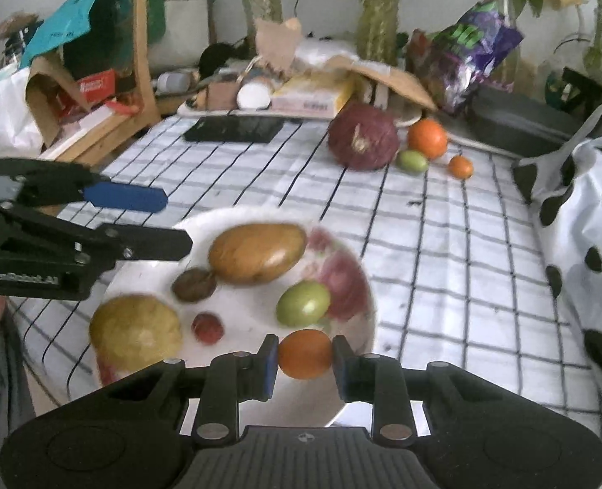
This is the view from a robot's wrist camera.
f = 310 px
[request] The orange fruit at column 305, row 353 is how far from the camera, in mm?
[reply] About 124 millimeters
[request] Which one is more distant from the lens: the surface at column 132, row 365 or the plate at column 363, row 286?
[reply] The plate at column 363, row 286
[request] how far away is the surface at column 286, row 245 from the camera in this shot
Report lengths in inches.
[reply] About 8.7 inches
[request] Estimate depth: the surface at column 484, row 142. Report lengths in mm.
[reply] About 355 millimeters
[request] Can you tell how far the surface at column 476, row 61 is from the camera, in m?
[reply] About 0.350 meters
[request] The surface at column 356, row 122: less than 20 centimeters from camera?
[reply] No
